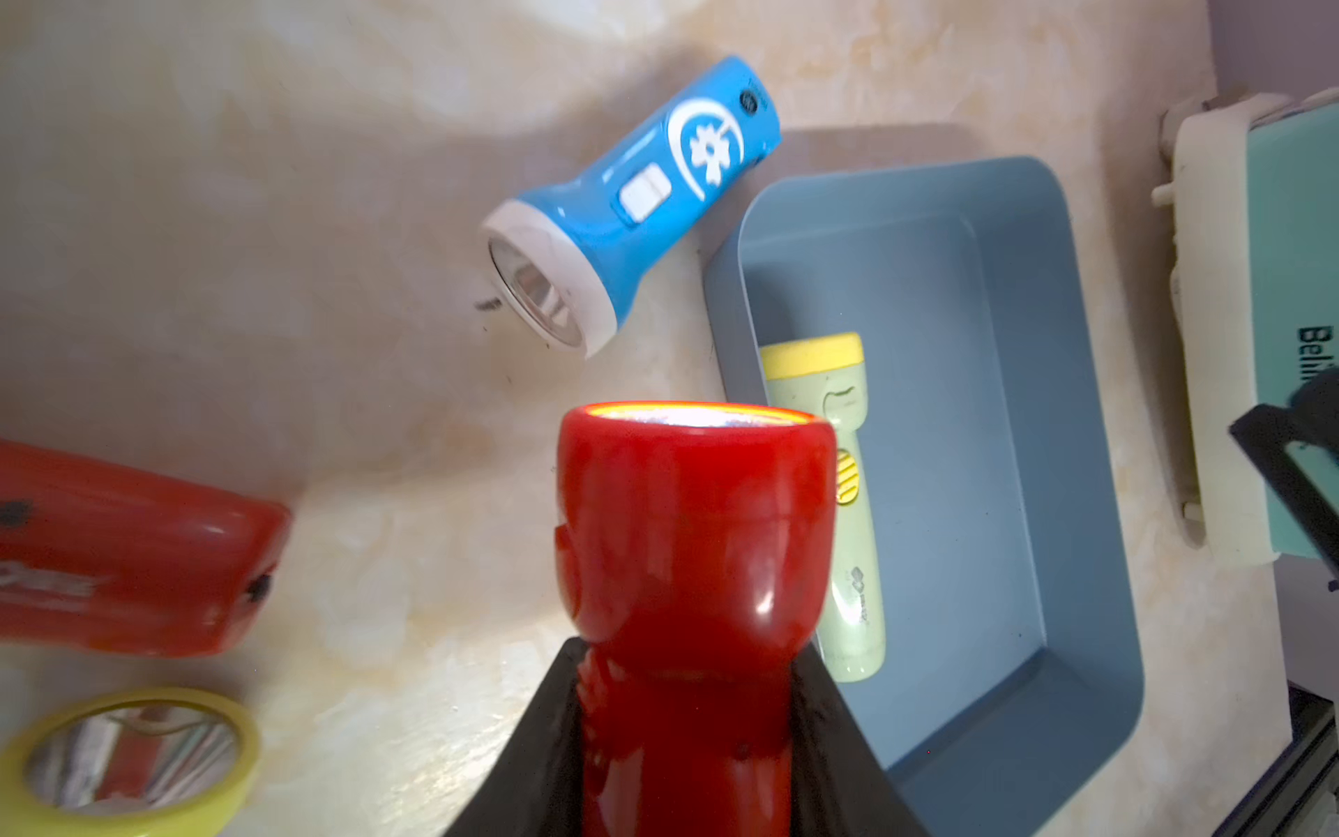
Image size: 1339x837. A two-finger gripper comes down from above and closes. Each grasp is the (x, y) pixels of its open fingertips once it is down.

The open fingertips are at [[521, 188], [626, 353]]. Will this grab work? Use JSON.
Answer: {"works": true}

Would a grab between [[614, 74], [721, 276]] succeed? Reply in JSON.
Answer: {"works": false, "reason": "blocked"}

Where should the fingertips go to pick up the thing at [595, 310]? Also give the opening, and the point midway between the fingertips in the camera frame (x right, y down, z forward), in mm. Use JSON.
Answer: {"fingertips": [[578, 143], [656, 303]], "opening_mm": 57, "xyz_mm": [-20, -59, 165]}

